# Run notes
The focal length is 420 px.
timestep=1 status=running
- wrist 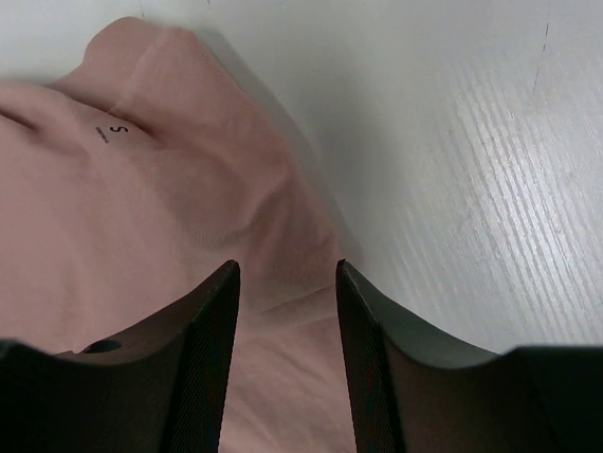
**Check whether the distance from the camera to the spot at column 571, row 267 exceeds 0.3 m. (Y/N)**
N.

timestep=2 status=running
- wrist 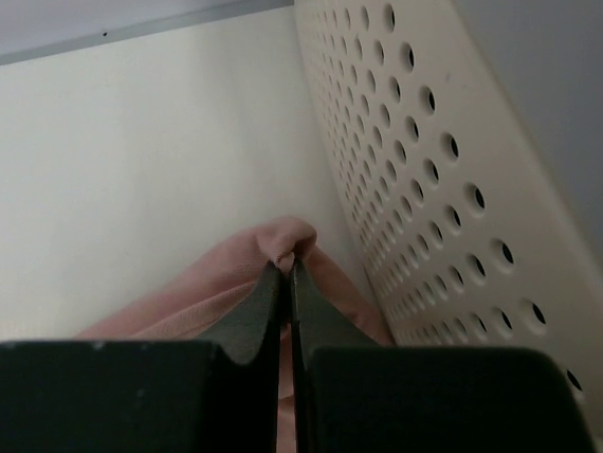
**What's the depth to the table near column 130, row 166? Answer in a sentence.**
From where the picture was taken, the table near column 130, row 166 is about 0.236 m away.

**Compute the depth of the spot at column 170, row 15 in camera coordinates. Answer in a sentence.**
From where the picture was taken, the spot at column 170, row 15 is about 0.279 m away.

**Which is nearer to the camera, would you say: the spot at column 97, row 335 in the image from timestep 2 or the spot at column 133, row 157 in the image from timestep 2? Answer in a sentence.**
Between the spot at column 97, row 335 in the image from timestep 2 and the spot at column 133, row 157 in the image from timestep 2, the one closer to the camera is the spot at column 97, row 335 in the image from timestep 2.

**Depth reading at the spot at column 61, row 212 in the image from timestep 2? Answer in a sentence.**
Seen from the camera, the spot at column 61, row 212 in the image from timestep 2 lies at a depth of 0.228 m.

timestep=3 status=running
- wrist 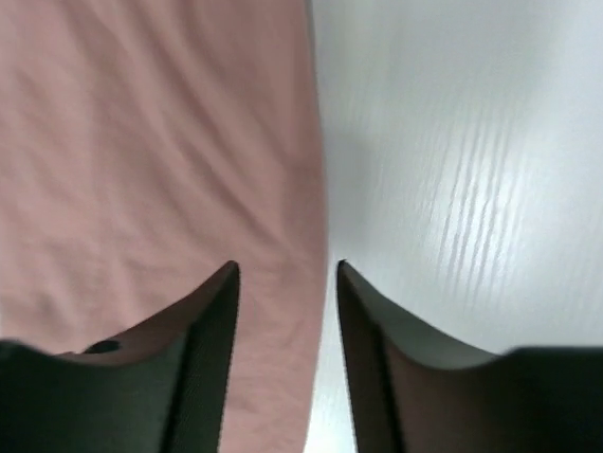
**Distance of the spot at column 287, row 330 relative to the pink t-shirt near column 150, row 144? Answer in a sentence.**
The direct distance between the pink t-shirt near column 150, row 144 and the spot at column 287, row 330 works out to 0.120 m.

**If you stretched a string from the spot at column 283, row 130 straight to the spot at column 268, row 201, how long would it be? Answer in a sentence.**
The straight-line distance between the spot at column 283, row 130 and the spot at column 268, row 201 is 0.035 m.

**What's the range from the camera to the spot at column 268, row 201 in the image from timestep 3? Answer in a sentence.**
The distance between the lens and the spot at column 268, row 201 in the image from timestep 3 is 0.202 m.

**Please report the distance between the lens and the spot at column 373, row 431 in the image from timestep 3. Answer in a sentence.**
The picture puts the spot at column 373, row 431 in the image from timestep 3 at a depth of 0.091 m.

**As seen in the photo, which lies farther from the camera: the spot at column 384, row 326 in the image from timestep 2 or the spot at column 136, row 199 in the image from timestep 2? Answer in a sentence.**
Given the spot at column 384, row 326 in the image from timestep 2 and the spot at column 136, row 199 in the image from timestep 2, the farther one from the lens is the spot at column 136, row 199 in the image from timestep 2.

